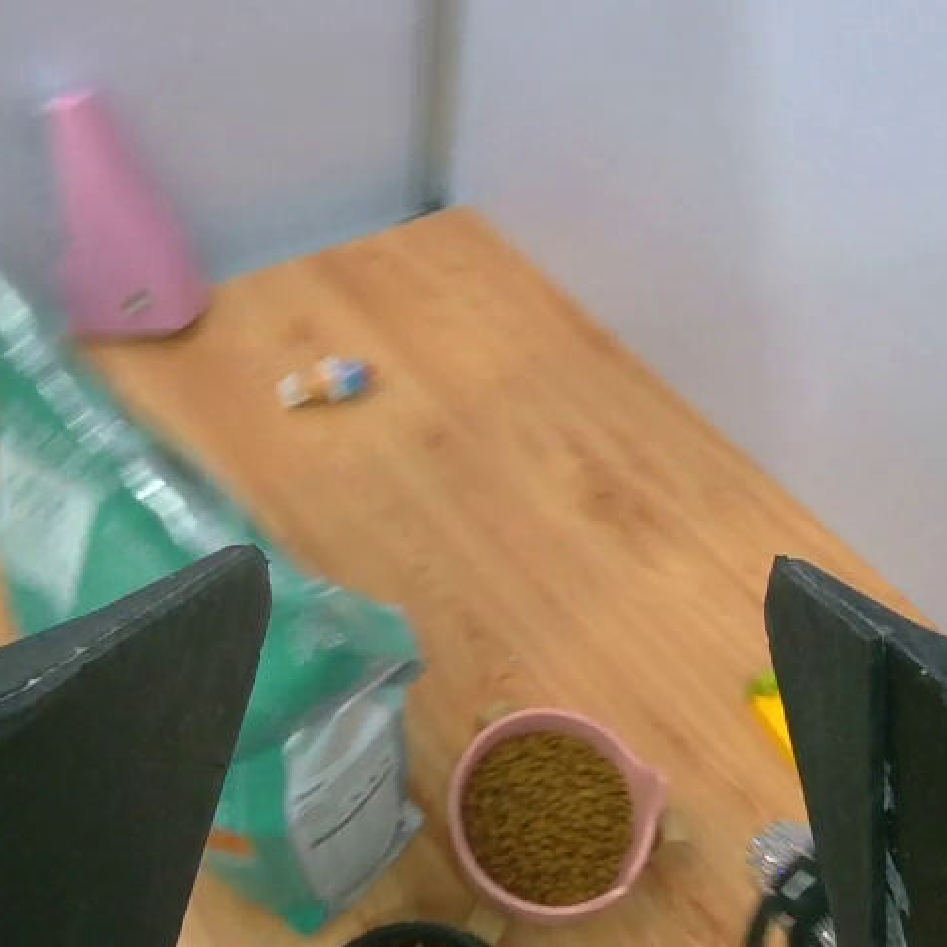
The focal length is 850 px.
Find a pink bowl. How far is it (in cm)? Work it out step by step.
Pixel: (529, 721)
Edges: (464, 754), (635, 878)
Size in the image = sqrt((635 - 464)**2 + (878 - 754)**2) = 211 px
Actual size ~ 12.7 cm
Distance = focal length * actual size / size in the image = 850 * 12.7 / 211 = 51.2 cm
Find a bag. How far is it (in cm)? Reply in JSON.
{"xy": [105, 511], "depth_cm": 33.3}
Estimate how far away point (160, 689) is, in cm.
10.9
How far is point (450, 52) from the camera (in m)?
0.898
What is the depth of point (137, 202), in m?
0.736
